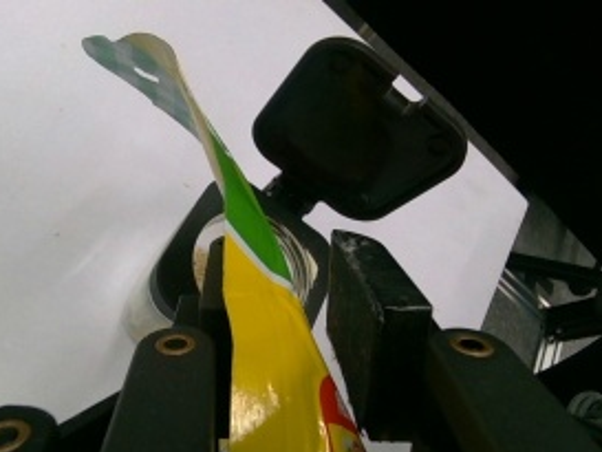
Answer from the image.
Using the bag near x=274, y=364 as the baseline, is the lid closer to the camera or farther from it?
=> farther
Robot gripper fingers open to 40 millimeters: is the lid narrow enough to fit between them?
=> no
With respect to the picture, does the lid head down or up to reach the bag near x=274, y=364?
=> down
